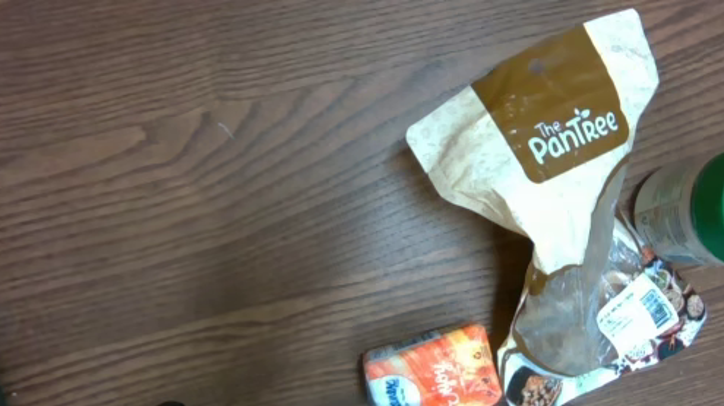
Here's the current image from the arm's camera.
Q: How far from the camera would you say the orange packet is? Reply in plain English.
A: It's about 283 mm away.
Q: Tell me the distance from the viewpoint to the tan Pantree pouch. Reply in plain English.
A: Roughly 235 mm from the viewpoint.
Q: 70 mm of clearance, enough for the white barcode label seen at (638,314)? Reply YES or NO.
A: YES
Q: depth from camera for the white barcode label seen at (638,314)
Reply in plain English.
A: Approximately 294 mm.
